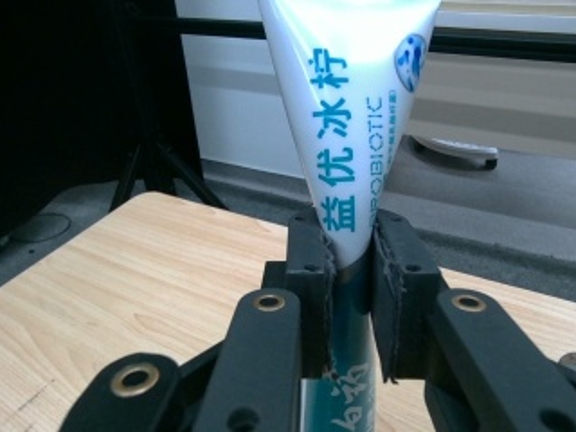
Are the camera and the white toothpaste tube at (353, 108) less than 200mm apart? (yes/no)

Yes

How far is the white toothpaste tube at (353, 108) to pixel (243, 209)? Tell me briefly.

The white toothpaste tube at (353, 108) and pixel (243, 209) are 1551mm apart.

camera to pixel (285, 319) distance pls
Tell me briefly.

In this image, the depth of pixel (285, 319) is roughly 67mm.

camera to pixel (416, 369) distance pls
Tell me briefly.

The photo places pixel (416, 369) at a depth of 78mm.

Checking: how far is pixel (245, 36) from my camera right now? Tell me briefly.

Pixel (245, 36) has a depth from the camera of 1066mm.

